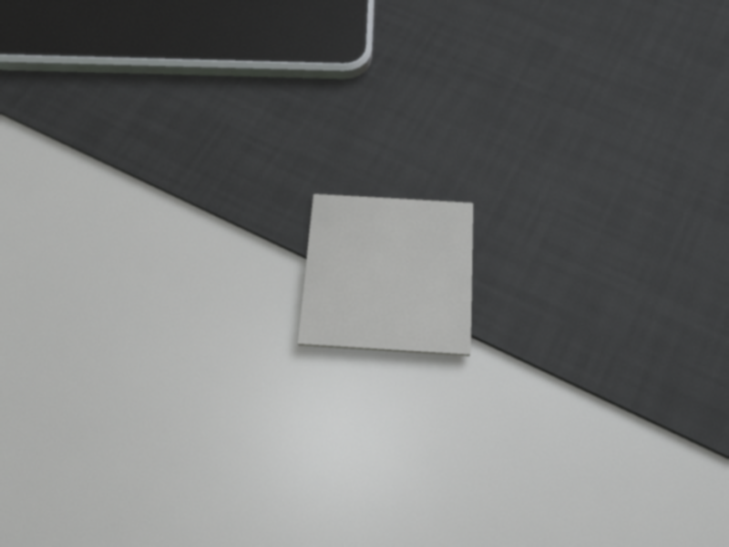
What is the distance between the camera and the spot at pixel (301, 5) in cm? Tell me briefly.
Close to 33.7 cm.
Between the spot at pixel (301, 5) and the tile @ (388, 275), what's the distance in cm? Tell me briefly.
It comes to 11.8 cm.
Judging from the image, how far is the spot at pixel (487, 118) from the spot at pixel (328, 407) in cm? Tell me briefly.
About 12.5 cm apart.
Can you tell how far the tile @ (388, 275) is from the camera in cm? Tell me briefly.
Roughly 29.5 cm from the viewpoint.
